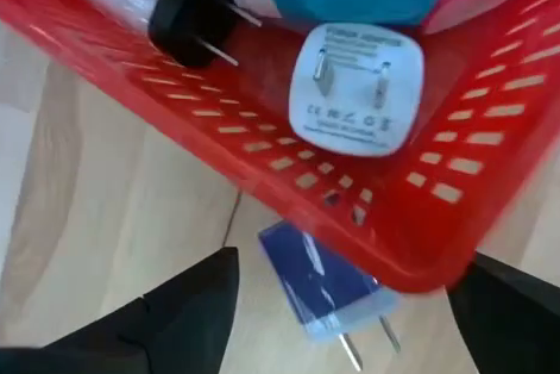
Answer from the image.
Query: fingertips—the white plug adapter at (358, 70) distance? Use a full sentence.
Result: The Euclidean distance from the gripper fingertips to the white plug adapter at (358, 70) is 0.05 m.
